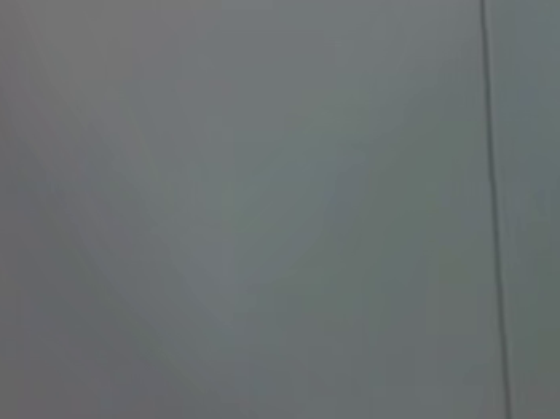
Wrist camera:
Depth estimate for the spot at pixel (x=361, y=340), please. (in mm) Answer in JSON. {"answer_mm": 583}
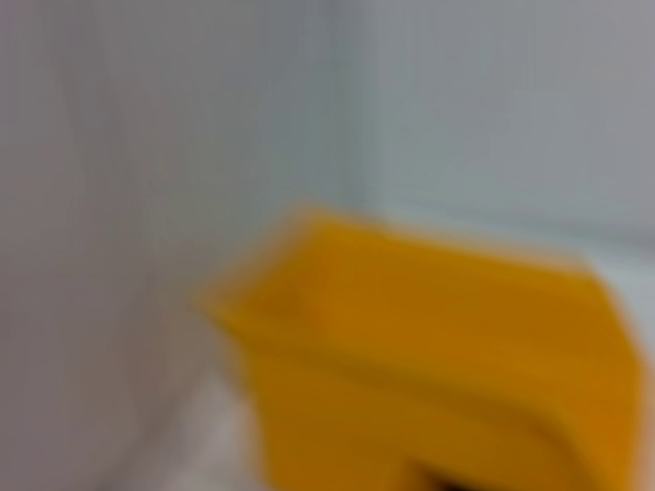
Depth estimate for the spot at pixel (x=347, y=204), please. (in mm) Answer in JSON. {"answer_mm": 802}
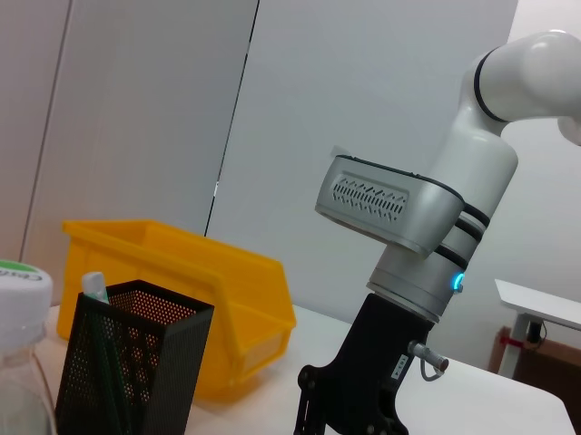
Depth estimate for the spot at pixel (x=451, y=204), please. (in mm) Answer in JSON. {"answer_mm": 386}
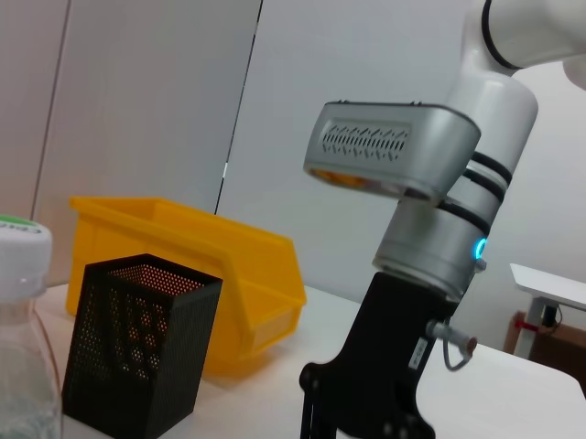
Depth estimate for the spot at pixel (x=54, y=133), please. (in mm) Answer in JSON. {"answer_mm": 586}
